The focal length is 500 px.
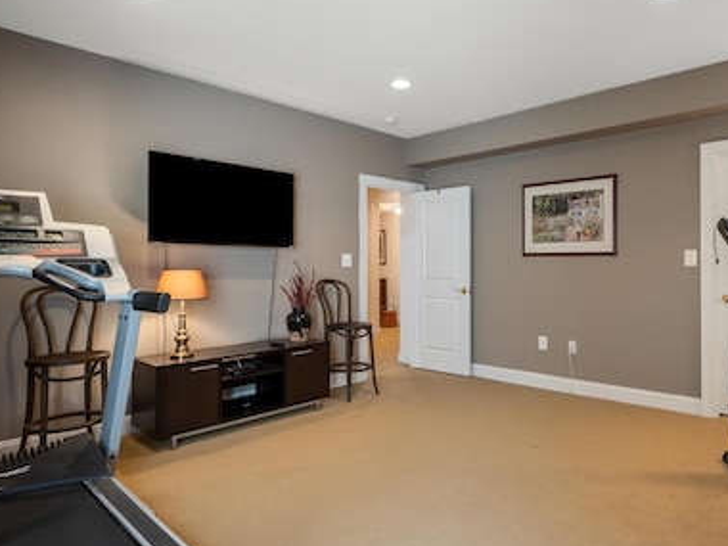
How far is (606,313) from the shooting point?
3.99 meters

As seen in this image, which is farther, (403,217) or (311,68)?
(403,217)

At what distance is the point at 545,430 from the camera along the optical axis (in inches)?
132

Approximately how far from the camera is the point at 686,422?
3.31m

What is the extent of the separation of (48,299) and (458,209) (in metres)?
3.43

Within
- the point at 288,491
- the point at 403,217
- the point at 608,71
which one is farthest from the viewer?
the point at 403,217

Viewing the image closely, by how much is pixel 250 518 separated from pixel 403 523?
2.32 feet

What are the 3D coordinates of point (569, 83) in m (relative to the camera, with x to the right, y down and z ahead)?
(1.57, -1.44, 3.55)

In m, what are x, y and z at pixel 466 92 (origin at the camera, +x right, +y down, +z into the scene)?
(0.84, -1.44, 3.88)

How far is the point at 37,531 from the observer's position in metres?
2.05

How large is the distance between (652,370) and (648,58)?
2.35m

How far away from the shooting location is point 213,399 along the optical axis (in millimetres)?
3588

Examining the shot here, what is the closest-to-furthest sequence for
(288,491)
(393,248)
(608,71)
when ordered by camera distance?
1. (288,491)
2. (608,71)
3. (393,248)

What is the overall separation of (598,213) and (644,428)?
1.77m

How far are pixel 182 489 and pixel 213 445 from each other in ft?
2.17

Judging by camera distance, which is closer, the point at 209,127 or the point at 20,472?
the point at 20,472

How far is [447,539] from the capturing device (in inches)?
83.7

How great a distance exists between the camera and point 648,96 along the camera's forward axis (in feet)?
11.0

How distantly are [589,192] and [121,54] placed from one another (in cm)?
362

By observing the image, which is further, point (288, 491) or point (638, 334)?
point (638, 334)

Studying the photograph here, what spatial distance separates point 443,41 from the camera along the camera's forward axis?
3002 mm

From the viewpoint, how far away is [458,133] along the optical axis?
4831mm

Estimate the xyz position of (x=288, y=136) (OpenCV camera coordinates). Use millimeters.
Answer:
(-604, -1183, 4476)
